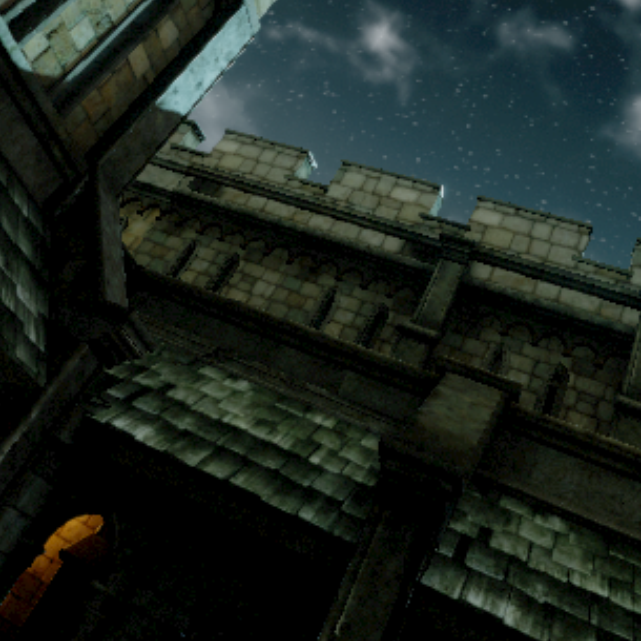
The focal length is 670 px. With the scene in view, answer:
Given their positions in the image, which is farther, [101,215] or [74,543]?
[74,543]

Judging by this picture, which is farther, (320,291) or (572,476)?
(320,291)

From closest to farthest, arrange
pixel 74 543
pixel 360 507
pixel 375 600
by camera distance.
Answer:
1. pixel 375 600
2. pixel 360 507
3. pixel 74 543

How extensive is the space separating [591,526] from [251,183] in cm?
951

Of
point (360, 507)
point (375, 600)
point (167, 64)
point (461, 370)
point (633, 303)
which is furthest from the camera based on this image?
point (633, 303)

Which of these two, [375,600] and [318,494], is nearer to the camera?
[375,600]

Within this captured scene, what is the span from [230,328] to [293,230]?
16.1 ft

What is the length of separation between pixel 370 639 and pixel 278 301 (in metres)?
8.01

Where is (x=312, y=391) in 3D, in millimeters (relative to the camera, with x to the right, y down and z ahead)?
(-90, 788, 7958)

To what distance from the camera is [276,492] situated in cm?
621

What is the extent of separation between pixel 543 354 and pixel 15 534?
27.2 ft

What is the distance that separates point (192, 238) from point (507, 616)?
1007cm

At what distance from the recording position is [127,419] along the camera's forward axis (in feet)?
22.3

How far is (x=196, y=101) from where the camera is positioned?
350 inches

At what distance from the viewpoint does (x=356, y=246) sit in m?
12.8

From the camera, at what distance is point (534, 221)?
1253 centimetres

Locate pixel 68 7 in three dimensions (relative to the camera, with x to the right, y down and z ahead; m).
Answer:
(-2.67, -3.31, 6.80)

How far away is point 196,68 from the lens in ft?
28.4

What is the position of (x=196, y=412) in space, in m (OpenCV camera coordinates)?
(-1.26, 0.91, 7.14)

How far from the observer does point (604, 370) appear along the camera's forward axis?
36.5 ft

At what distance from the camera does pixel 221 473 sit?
6.30 meters

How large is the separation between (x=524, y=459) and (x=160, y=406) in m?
3.87

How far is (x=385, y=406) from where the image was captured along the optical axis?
7.93 meters
